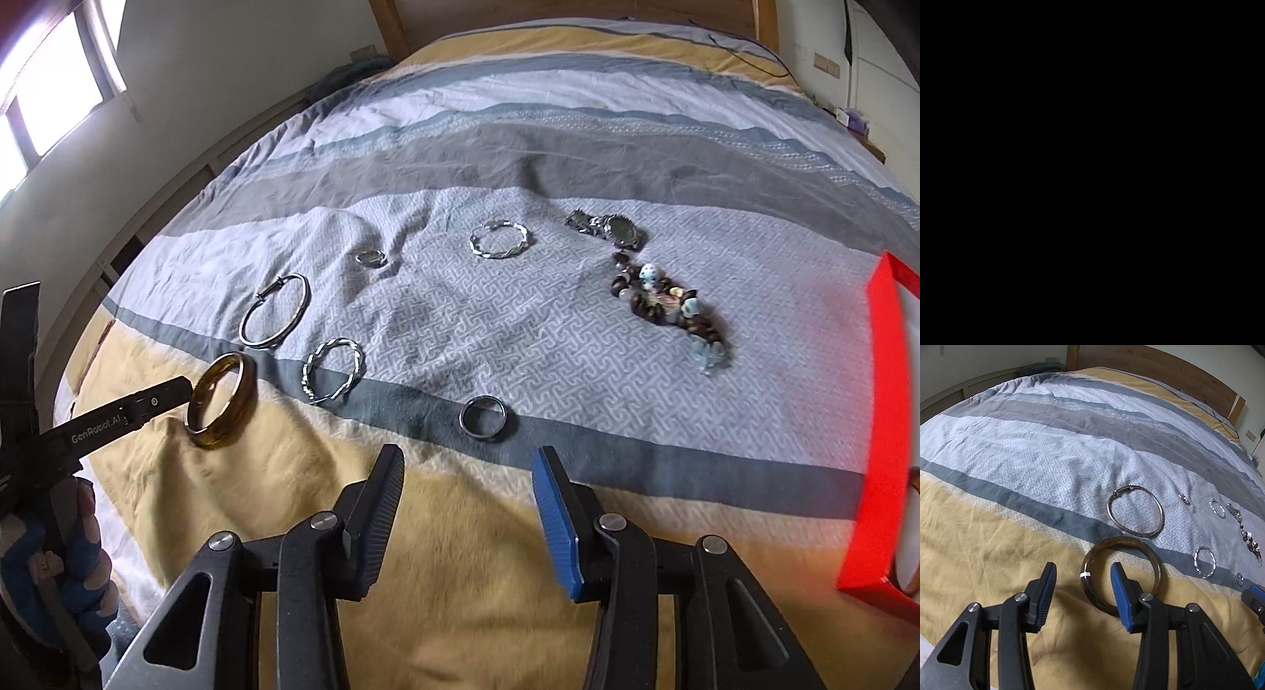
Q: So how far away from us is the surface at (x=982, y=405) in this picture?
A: 345 mm
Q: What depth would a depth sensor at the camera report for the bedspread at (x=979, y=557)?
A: 118 mm
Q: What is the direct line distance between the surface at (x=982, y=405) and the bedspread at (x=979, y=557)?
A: 532 mm
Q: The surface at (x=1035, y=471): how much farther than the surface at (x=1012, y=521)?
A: 44 mm
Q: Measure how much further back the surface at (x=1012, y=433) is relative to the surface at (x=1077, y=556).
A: 101 mm
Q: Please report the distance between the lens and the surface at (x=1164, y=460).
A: 263 mm
